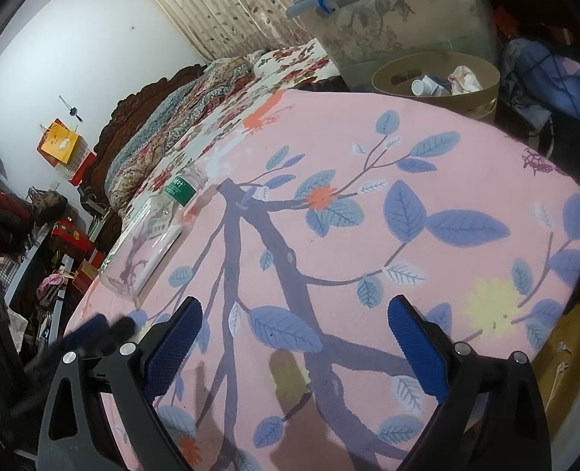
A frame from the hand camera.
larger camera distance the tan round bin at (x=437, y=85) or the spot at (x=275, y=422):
tan round bin at (x=437, y=85)
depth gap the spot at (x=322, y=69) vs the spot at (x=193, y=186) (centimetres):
39.9
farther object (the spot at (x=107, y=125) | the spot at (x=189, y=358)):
spot at (x=107, y=125)
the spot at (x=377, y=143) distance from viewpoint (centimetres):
20.0
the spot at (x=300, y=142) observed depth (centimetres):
27.3
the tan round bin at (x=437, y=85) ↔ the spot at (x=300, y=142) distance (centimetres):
23.8
